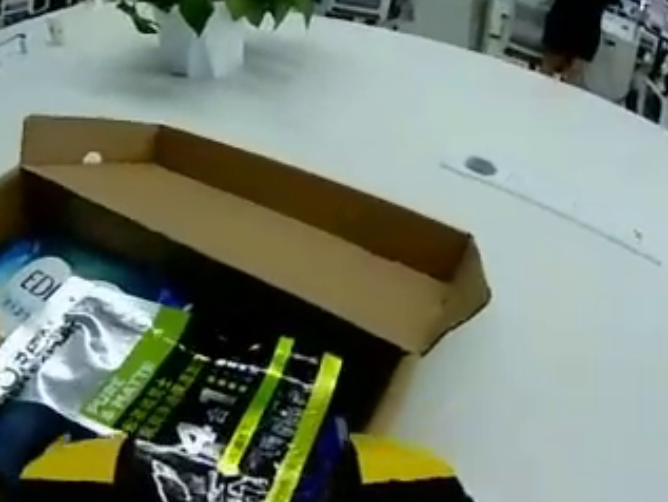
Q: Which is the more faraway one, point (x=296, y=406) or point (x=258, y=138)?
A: point (x=258, y=138)
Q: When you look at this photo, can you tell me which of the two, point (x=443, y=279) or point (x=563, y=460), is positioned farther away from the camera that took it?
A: point (x=443, y=279)
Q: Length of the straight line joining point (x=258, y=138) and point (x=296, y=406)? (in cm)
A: 38.4
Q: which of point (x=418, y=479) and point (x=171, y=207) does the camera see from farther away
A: point (x=171, y=207)
